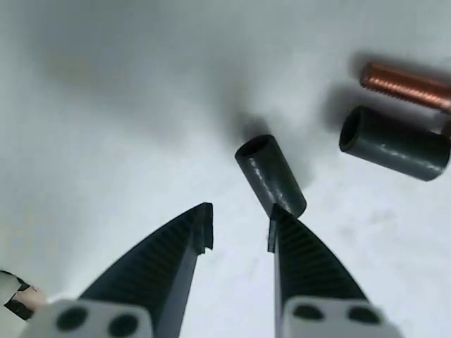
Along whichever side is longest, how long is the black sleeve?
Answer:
Approximately 3.3 cm.
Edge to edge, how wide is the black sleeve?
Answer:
1.8 cm, roughly.
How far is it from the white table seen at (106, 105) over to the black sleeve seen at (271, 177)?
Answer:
Around 7.7 cm.
